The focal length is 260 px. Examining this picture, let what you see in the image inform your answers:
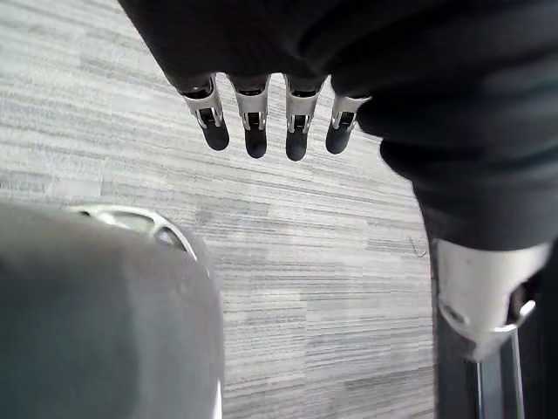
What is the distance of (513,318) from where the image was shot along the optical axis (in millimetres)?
96

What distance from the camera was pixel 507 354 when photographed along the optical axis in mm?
744

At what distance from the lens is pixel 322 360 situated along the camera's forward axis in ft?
2.144

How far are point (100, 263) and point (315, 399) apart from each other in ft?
2.063

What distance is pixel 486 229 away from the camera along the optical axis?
0.249 feet

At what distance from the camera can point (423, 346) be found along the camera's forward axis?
0.801 m

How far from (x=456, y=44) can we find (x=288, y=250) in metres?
0.619

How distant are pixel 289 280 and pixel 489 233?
0.591 m

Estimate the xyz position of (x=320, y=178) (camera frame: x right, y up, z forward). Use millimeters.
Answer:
(91, 109, 729)

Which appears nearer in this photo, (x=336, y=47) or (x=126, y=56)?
(x=336, y=47)

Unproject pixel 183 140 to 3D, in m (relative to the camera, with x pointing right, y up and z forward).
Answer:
(-0.228, 0.170, 0.584)

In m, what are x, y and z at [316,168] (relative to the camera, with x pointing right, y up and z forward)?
(0.082, 0.138, 0.730)

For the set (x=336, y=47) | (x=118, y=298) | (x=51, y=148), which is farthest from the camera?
(x=51, y=148)

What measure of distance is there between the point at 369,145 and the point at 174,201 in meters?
0.591

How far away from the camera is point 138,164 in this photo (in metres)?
0.536

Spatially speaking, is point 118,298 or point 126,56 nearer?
point 118,298

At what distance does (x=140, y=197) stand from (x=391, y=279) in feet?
2.270

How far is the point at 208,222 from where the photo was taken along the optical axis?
1.909 ft

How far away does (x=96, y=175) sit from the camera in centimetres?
50.2

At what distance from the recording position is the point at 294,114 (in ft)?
0.463

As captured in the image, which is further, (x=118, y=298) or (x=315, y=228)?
(x=315, y=228)

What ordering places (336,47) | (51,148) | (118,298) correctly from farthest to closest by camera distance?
(51,148)
(118,298)
(336,47)

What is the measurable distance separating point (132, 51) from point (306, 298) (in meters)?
0.675
